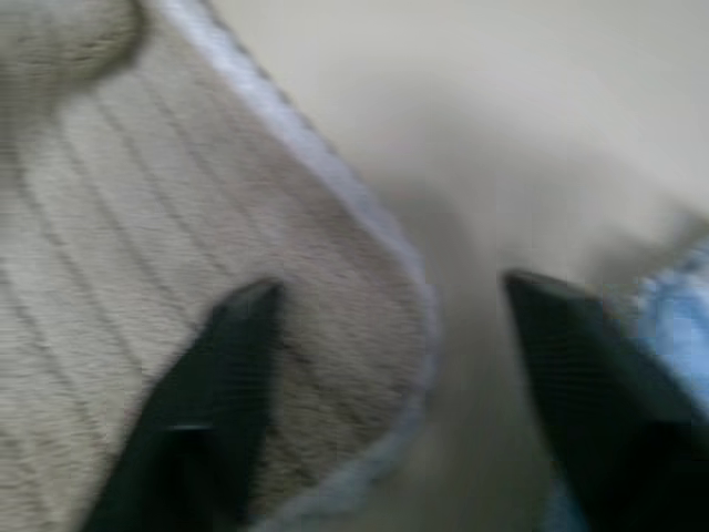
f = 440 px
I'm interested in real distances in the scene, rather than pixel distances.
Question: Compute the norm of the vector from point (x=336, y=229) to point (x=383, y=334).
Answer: 2.8 cm.

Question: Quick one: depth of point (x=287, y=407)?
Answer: 8.8 cm.

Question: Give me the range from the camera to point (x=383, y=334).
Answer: 9.6 cm.

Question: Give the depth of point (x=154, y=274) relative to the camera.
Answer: 10.1 cm.

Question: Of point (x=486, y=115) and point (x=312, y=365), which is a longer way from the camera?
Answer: Point (x=486, y=115).

